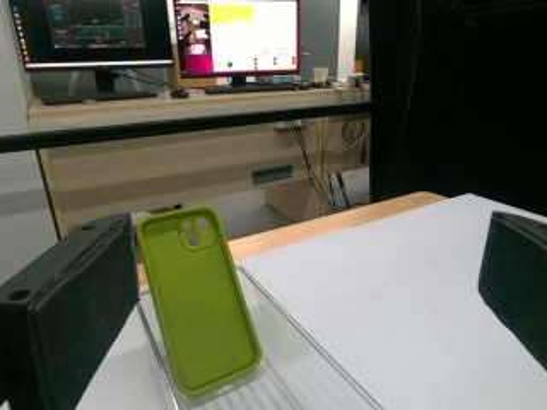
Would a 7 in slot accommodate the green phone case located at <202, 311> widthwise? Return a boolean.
true

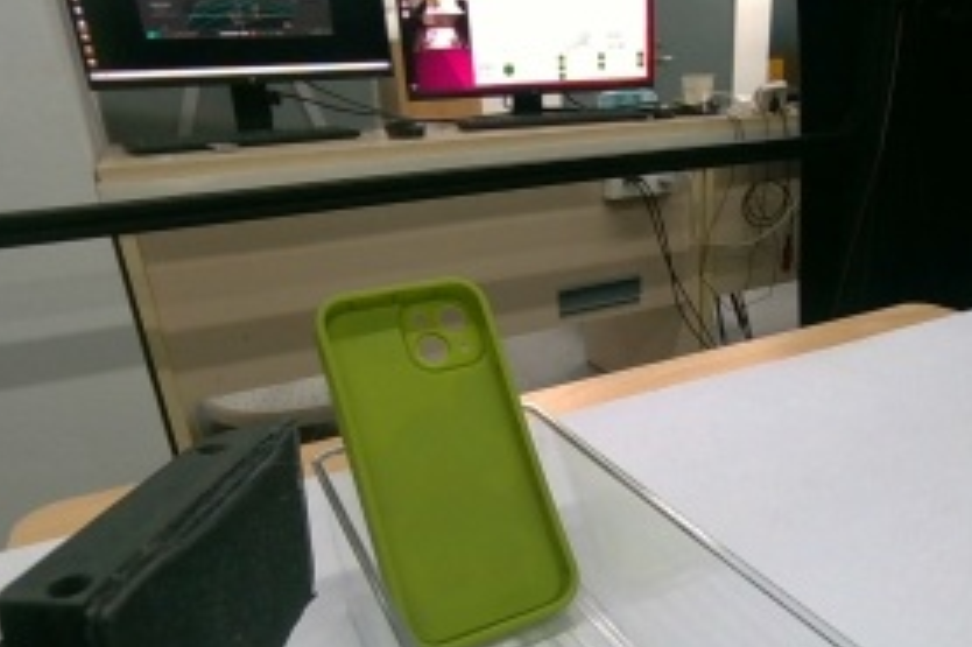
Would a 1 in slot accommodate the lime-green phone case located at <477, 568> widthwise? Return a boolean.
false

